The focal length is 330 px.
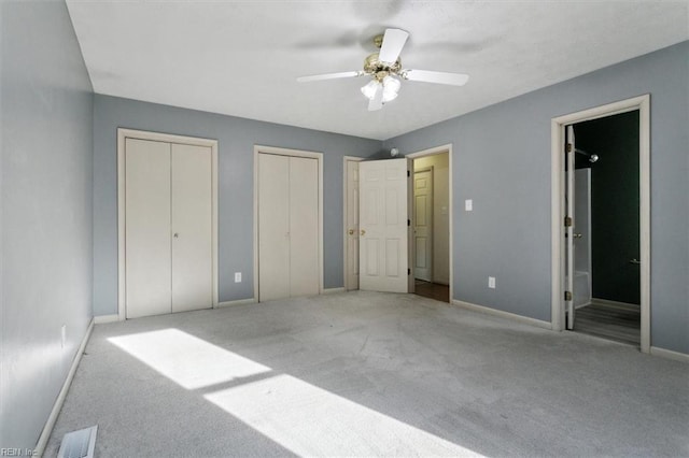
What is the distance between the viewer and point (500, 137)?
3.65 metres

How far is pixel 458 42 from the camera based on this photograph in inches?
96.1

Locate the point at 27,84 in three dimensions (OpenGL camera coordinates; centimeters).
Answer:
(-132, 60, -137)

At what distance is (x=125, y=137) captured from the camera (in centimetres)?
353

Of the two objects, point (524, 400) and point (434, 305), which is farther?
point (434, 305)

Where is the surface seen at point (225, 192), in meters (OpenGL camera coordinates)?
(-1.48, 0.45, -4.09)

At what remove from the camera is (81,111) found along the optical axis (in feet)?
8.74

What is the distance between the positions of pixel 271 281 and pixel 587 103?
3.92 metres

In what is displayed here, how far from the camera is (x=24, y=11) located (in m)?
1.35

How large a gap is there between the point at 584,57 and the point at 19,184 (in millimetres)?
3663

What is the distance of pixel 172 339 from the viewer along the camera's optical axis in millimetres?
2912

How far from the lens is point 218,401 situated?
1878 mm

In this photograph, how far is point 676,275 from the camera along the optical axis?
2.44 metres

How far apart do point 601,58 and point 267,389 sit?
353cm

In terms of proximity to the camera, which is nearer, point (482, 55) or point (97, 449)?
point (97, 449)

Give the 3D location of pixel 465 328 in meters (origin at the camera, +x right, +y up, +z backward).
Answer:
(1.18, -0.97, -3.21)

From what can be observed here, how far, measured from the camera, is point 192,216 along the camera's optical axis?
12.8 feet

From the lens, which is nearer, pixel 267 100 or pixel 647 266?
pixel 647 266

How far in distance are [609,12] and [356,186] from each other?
3427mm

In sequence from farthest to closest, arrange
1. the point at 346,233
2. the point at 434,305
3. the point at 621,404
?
the point at 346,233 > the point at 434,305 > the point at 621,404

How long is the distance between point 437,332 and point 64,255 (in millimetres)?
2901

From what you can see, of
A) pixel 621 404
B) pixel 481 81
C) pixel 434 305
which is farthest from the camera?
pixel 434 305

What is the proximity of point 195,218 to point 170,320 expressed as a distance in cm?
118
